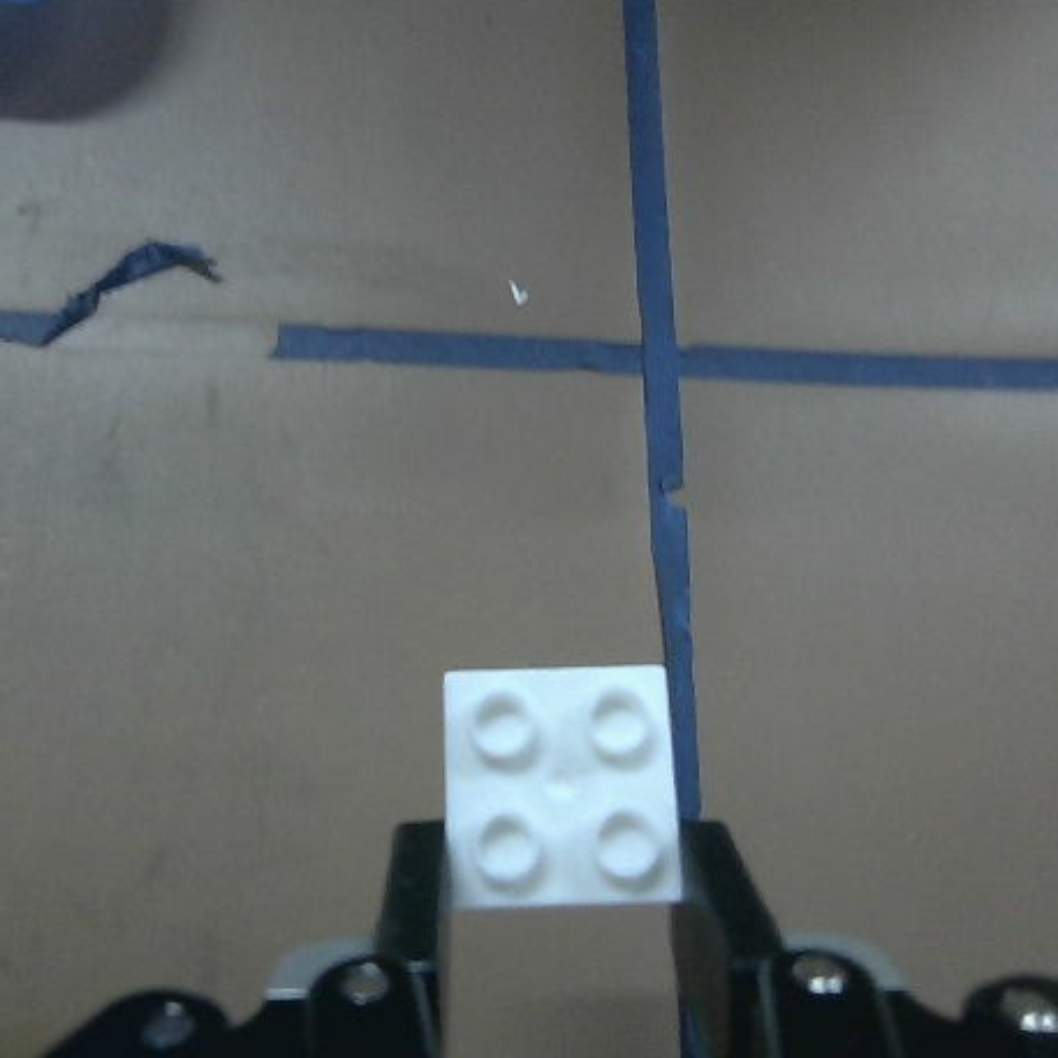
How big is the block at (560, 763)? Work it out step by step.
Actual size ≈ 3.1 cm
Opposite edges: (557, 670), (565, 904)
Size in pixels = √((565 - 557)² + (904 - 670)²) = 234 px
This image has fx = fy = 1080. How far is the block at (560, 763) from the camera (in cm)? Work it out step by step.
Depth = focal length · actual size / size in pixels = 1080 · 3.1 / 234 = 14.3 cm
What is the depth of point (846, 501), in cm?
29.2
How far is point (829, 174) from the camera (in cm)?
32.0
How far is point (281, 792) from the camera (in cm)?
25.6
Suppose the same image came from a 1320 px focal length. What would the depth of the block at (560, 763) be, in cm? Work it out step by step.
Depth = focal length · actual size / size in pixels = 1320 · 3.1 / 234 = 17.5 cm
